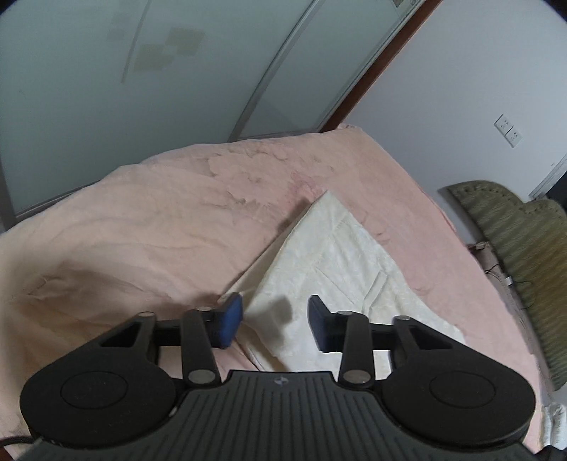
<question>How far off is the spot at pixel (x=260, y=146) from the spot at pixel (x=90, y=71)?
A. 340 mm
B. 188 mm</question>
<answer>A</answer>
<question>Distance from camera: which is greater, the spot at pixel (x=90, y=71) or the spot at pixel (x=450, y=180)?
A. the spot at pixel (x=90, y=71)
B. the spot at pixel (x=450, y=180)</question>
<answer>B</answer>
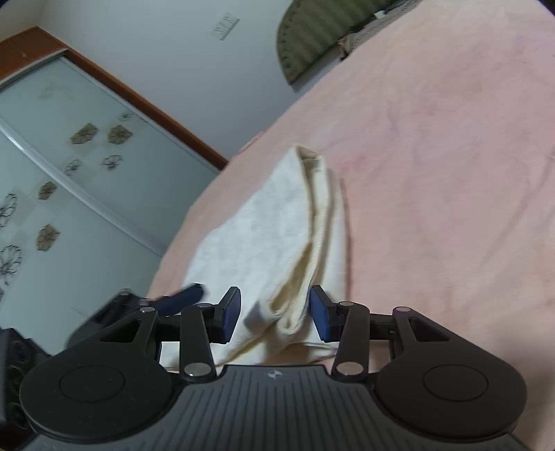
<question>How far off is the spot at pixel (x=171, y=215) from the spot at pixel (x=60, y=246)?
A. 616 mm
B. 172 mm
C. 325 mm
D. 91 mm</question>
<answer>A</answer>
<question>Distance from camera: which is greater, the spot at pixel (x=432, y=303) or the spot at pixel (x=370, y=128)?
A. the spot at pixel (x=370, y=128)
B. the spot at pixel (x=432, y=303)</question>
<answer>A</answer>
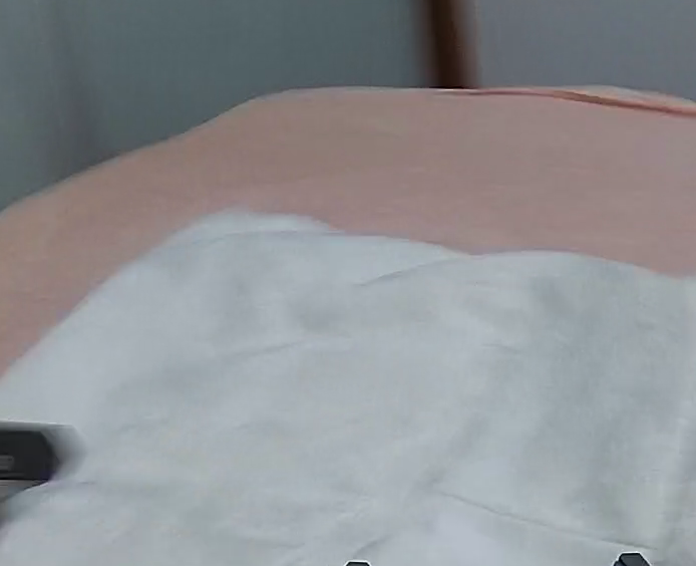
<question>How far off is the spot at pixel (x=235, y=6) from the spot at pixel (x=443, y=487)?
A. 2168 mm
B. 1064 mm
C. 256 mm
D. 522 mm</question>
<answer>B</answer>
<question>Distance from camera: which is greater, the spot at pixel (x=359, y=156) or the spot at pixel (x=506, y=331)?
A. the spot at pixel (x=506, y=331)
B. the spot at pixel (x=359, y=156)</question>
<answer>B</answer>
